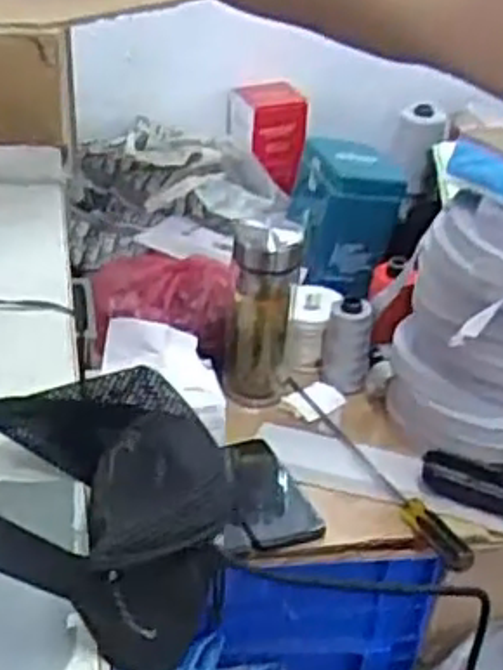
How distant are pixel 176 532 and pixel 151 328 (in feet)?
1.77

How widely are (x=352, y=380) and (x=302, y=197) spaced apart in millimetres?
276

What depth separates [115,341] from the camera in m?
1.02

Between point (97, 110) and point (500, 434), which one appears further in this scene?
point (97, 110)

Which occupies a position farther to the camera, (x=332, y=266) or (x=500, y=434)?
(x=332, y=266)

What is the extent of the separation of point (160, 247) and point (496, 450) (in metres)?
0.51

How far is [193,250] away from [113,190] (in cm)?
14.8

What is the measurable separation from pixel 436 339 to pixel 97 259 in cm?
50.3

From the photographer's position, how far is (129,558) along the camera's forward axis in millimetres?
499

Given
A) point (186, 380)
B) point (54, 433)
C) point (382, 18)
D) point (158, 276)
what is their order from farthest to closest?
point (158, 276), point (186, 380), point (54, 433), point (382, 18)

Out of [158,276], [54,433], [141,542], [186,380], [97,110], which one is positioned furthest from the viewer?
[97,110]

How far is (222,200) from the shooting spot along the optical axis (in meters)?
1.38

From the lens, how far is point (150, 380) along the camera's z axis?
2.115 ft

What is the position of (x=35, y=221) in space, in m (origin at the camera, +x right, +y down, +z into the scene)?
(-0.202, -0.106, 0.921)

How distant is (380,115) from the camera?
4.645 feet

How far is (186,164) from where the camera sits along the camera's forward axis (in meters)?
1.39

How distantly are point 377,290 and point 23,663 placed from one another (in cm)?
81.9

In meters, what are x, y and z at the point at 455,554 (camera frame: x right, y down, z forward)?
(0.193, 0.208, 0.918)

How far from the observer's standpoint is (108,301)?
1171 millimetres

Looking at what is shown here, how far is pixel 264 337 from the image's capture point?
114.1cm

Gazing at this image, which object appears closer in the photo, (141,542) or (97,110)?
(141,542)

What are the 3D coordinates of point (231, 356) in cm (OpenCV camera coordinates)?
(-2.4, 2.7, 118.5)

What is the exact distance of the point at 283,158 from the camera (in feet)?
4.65
